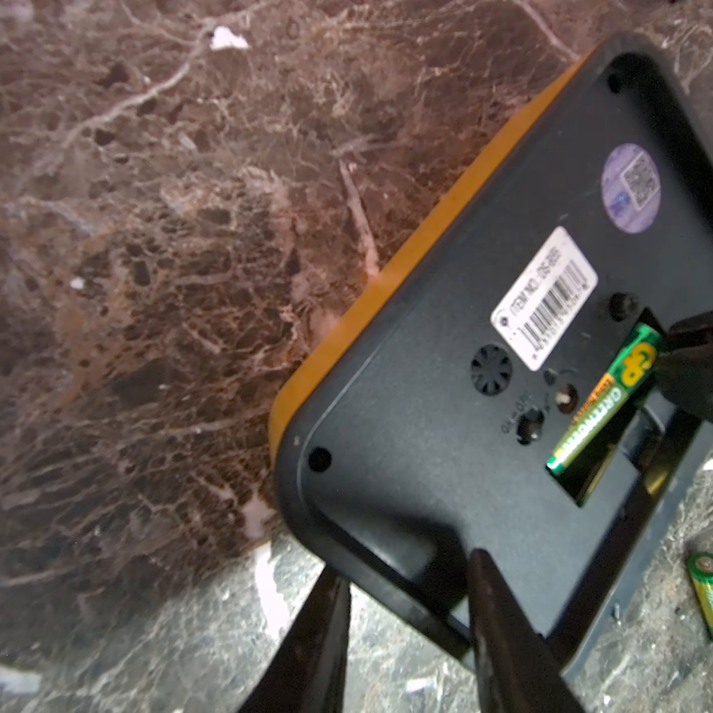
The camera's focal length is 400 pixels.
- fingertips to the battery seen at (605, 400) under 4 centimetres? Reply YES or NO.
- NO
